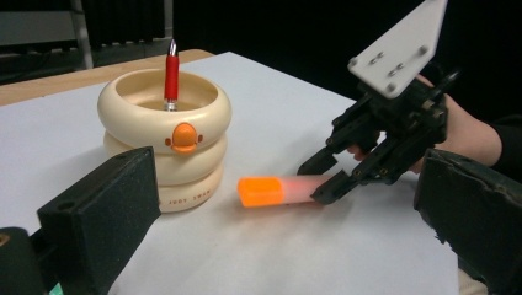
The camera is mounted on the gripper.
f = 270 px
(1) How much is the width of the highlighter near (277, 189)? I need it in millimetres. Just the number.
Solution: 24
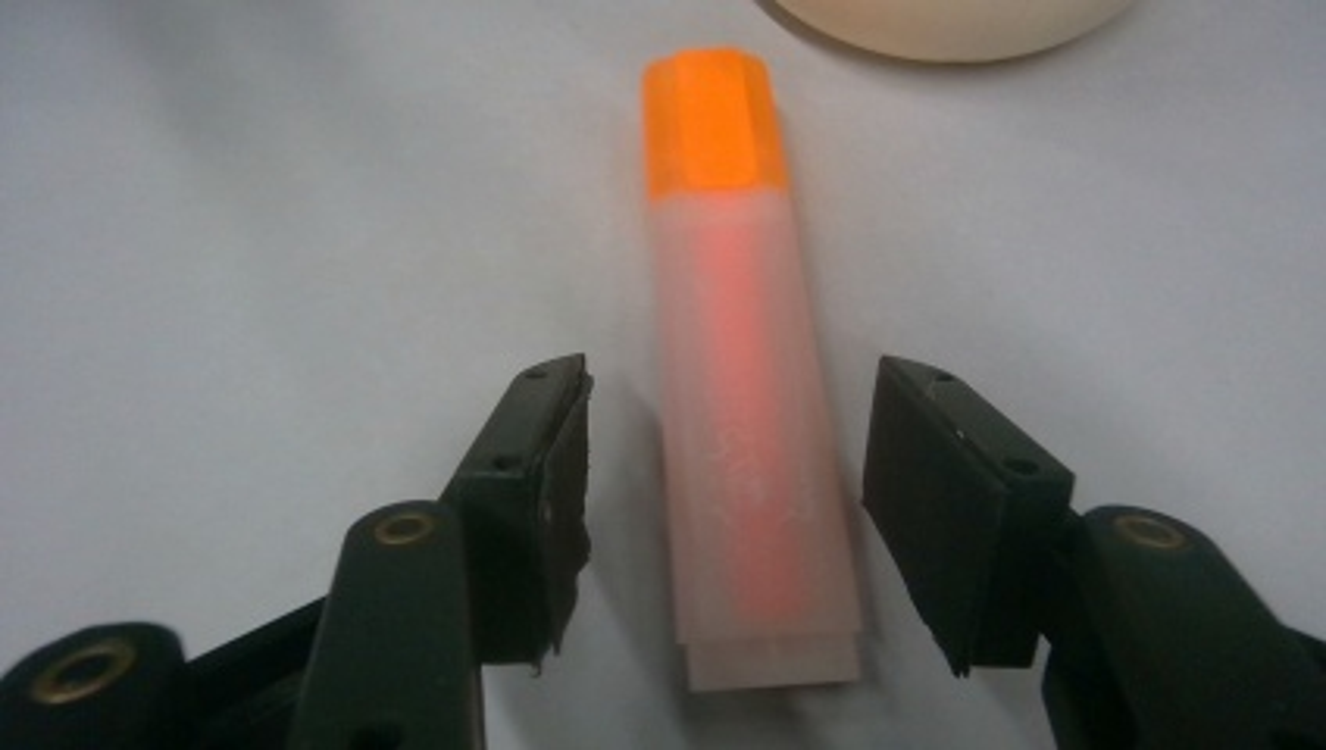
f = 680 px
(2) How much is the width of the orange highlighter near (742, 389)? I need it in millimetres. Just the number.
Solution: 25
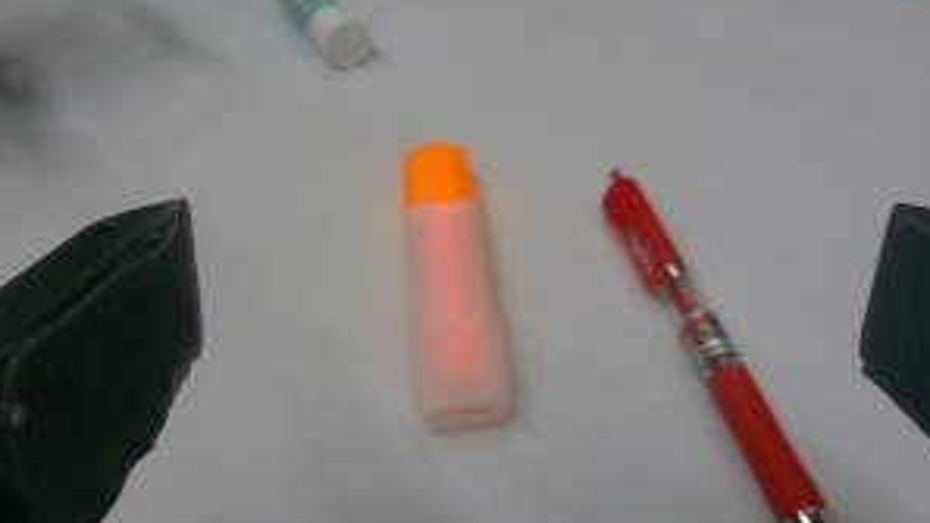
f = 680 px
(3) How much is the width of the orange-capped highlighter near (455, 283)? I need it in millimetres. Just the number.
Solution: 27
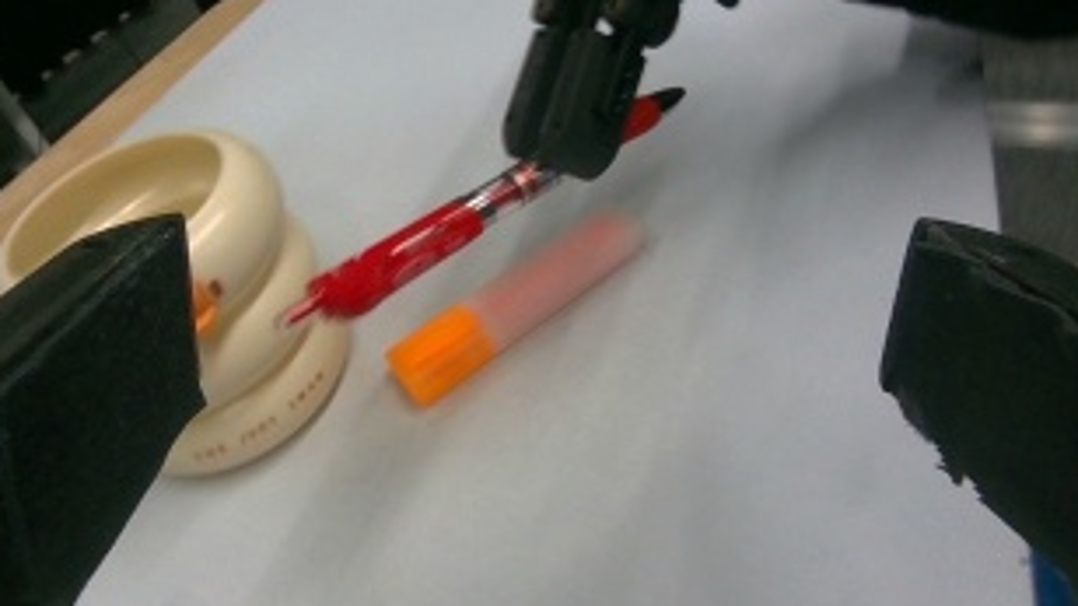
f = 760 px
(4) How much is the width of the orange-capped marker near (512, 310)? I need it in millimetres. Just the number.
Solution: 23
